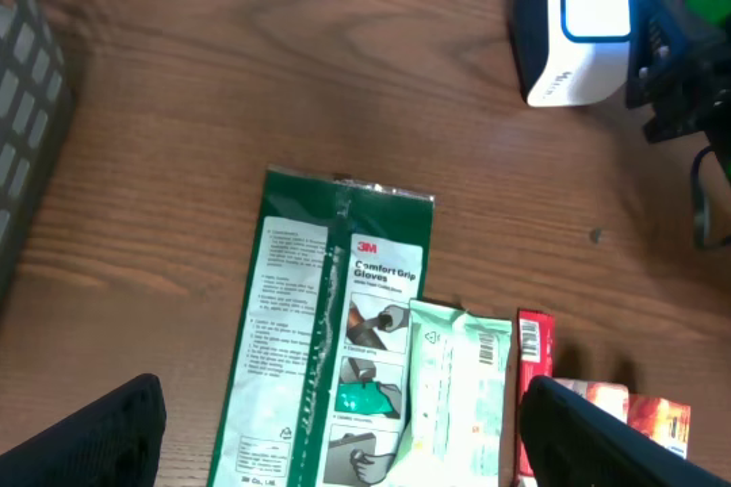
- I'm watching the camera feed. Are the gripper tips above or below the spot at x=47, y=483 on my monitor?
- above
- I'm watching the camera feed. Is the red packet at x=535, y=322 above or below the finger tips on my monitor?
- above
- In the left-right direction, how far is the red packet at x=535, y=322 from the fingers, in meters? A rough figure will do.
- right: 0.16 meters
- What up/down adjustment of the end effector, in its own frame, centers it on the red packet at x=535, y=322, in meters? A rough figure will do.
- down: 0.14 meters
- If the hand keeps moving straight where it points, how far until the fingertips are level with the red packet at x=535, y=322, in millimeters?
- 222 millimeters
